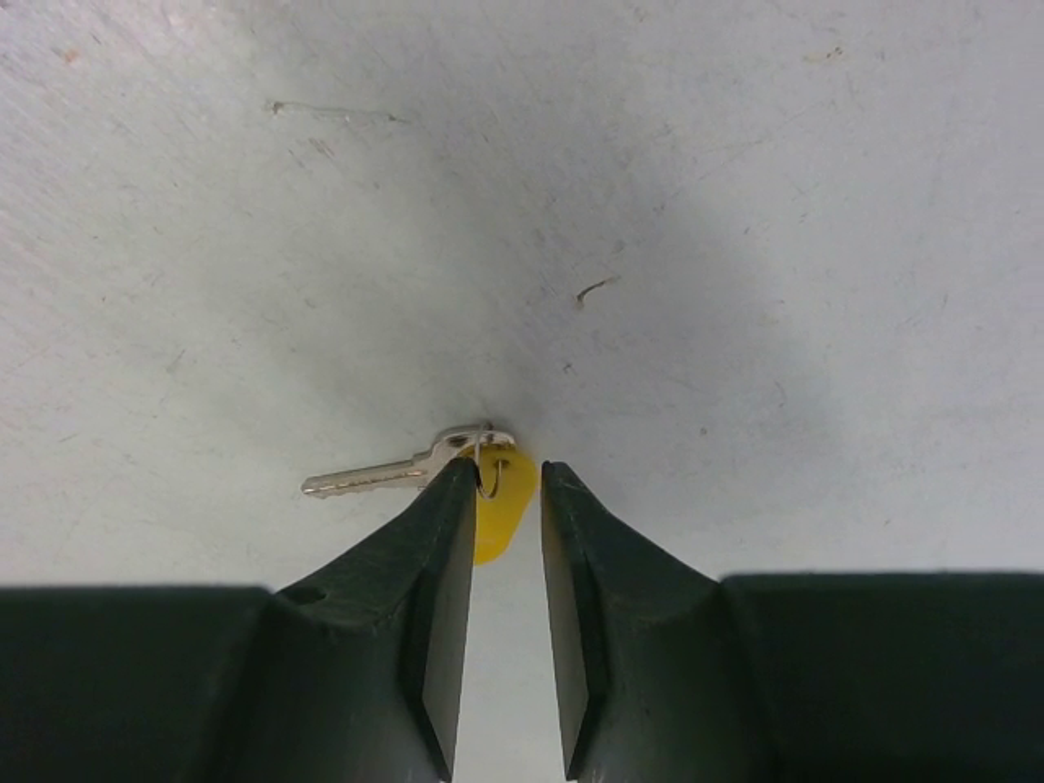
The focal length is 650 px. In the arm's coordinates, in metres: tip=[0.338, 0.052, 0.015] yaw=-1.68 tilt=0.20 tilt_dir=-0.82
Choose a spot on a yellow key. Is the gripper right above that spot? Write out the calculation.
Yellow key: at (513, 488)
Where the gripper would land: (502, 450)
Error right in the image: about 0.003 m
Error up in the image: about -0.016 m
Image right, in the arm's axes = (cos(yaw), sin(yaw)) = (cos(-1.68), sin(-1.68)) = (-0.109, -0.994)
Image up, in the arm's axes = (-sin(yaw), cos(yaw)) = (0.994, -0.109)
Move = error right * image right + error up * image up = 0.003 * (-0.109, -0.994) + (-0.016) * (0.994, -0.109) = (-0.016, -0.001) m
New position = tip + move = (0.338, 0.052) + (-0.016, -0.001) = (0.322, 0.051) m
Distance to move = sqrt((-0.016)^2 + (-0.001)^2) = 0.016 m
Lined up (within 0.02 m)? 0.016 < 0.02, so yes
